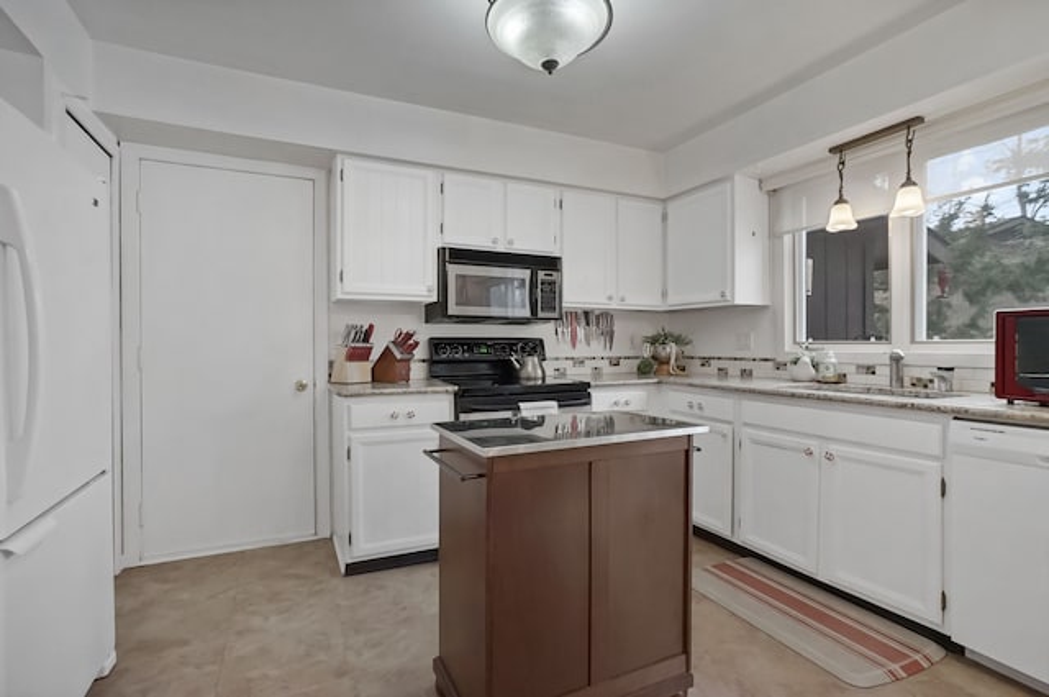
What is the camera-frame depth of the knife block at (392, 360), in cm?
318.2
